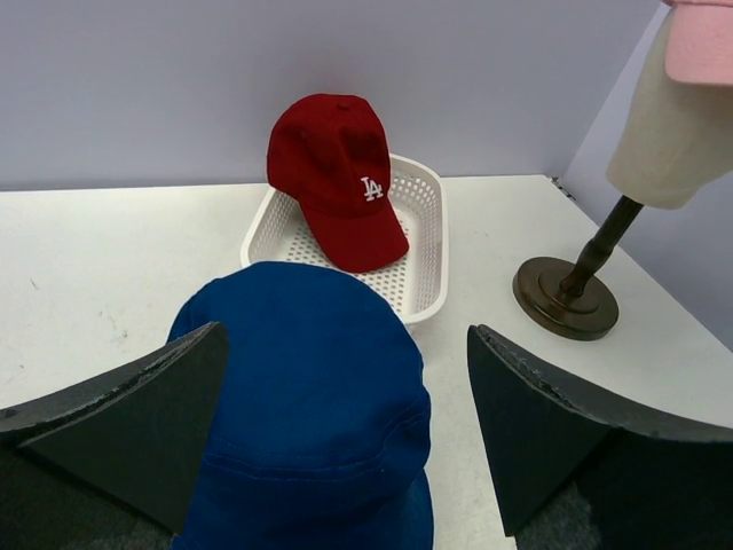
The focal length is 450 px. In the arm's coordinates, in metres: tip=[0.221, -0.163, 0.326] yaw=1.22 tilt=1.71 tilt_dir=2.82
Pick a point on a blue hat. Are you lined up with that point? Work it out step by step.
Blue hat: at (314, 461)
Going straight down, the gripper lands at: (316, 450)
Gap right in the picture: about -0.001 m
Gap up in the picture: about -0.004 m
Picture right, in the arm's axes = (cos(yaw), sin(yaw)) = (cos(1.22), sin(1.22)) = (0.344, 0.939)
Picture up, in the arm's axes = (-sin(yaw), cos(yaw)) = (-0.939, 0.344)
Move = gap right * picture right + gap up * picture up = -0.001 * (0.344, 0.939) + (-0.004) * (-0.939, 0.344) = (0.003, -0.002) m
New position = tip + move = (0.221, -0.163) + (0.003, -0.002) = (0.224, -0.165) m
Distance to move = sqrt(0.003^2 + (-0.002)^2) = 0.004 m
Lined up (within 0.02 m)? 0.004 < 0.02, so yes
